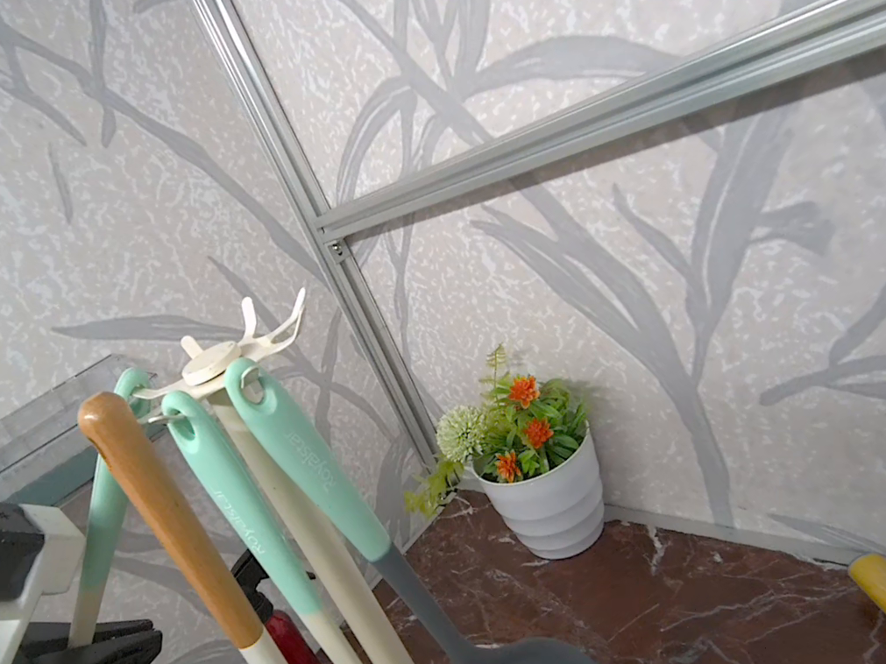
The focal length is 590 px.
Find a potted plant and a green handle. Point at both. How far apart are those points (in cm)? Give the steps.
Potted plant: pixel (518, 436), depth ~ 59.9 cm
Green handle: pixel (220, 469), depth ~ 25.1 cm
Difference across the image ~ 21.6 cm
Depth difference = 59.9 - 25.1 = 34.8 cm
Total distance = sqrt(difference across the image**2 + depth difference**2) = sqrt(21.6**2 + 34.8**2) = 41.0 cm
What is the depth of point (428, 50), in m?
0.546
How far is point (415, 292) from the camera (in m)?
0.739
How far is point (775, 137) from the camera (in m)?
0.400
